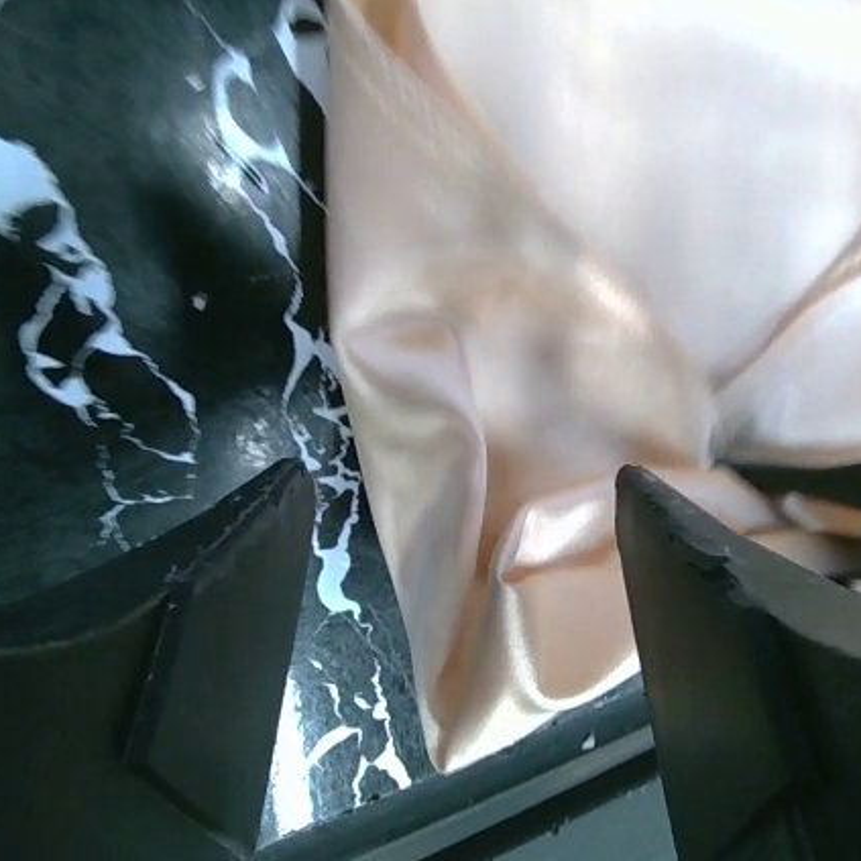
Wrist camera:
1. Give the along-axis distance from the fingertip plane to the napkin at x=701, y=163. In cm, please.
10
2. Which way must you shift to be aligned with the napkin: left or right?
right
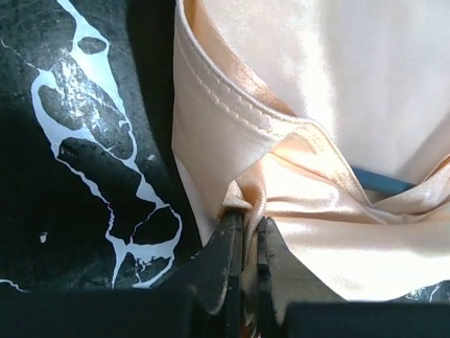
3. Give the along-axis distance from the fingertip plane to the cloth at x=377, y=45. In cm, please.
8
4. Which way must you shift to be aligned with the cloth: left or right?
right
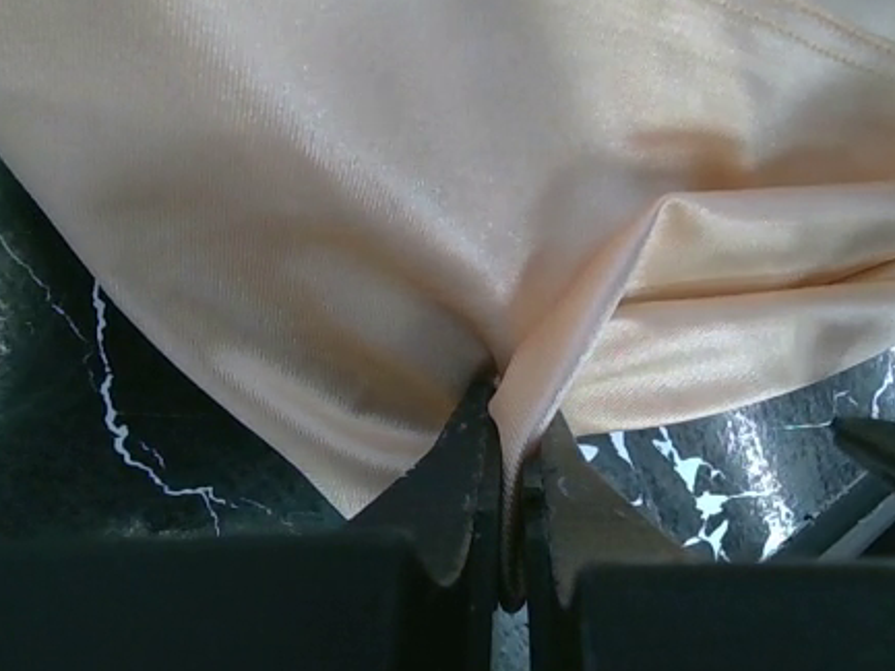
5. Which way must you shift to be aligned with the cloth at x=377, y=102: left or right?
left
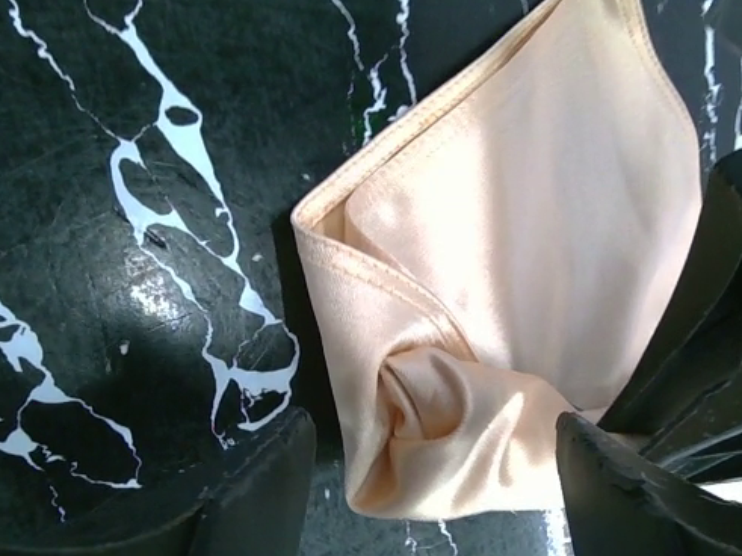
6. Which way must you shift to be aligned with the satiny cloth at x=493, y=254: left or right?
right
